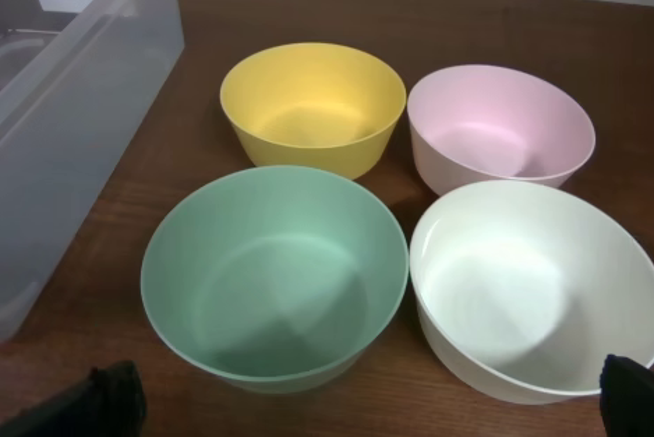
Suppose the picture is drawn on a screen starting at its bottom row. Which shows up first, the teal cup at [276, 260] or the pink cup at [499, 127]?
the teal cup
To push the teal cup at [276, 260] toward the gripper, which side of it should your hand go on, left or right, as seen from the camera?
left
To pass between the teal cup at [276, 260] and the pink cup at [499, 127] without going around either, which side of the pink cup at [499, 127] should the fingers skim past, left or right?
left
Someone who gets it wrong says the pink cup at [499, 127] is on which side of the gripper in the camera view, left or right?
left
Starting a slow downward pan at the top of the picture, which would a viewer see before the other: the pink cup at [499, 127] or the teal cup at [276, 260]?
the pink cup
